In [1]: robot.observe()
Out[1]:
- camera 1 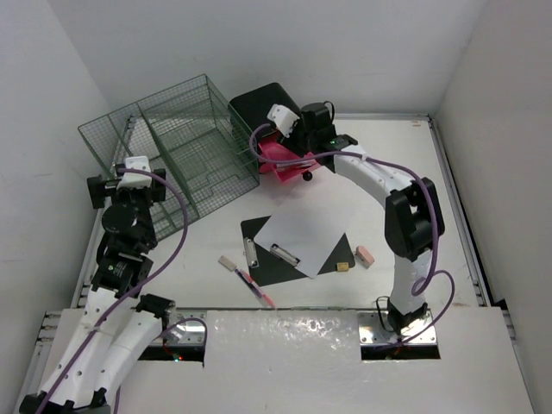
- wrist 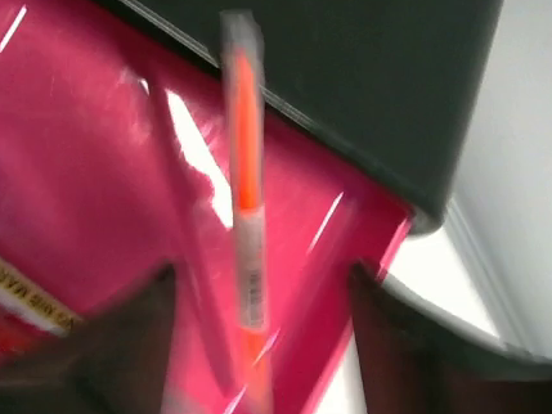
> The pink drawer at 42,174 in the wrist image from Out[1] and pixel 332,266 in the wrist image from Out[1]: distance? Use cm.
11.9 cm
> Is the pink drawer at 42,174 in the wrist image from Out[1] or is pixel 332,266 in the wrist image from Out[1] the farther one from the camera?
pixel 332,266 in the wrist image from Out[1]
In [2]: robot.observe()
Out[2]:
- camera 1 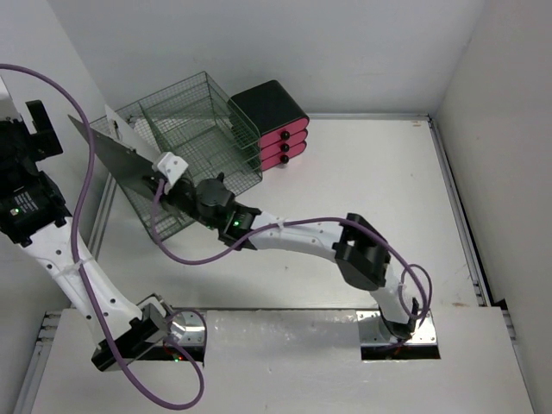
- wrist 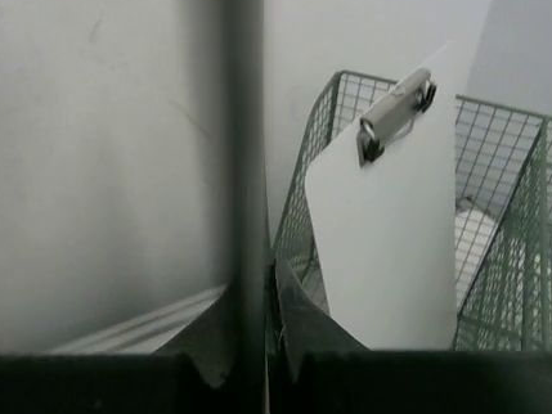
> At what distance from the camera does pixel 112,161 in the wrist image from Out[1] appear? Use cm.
17.7 cm
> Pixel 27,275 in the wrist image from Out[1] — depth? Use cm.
17.3 cm
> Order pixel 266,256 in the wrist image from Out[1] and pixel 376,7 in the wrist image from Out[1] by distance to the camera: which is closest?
pixel 376,7 in the wrist image from Out[1]
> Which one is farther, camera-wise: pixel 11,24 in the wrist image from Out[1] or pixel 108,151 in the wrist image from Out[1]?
pixel 108,151 in the wrist image from Out[1]
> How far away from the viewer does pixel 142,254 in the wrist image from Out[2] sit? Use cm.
61.2 cm
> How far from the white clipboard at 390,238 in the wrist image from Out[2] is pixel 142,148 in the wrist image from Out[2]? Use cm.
29.8 cm
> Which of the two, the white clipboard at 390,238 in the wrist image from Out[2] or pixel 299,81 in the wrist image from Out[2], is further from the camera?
pixel 299,81 in the wrist image from Out[2]
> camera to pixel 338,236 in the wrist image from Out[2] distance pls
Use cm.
28.5 cm
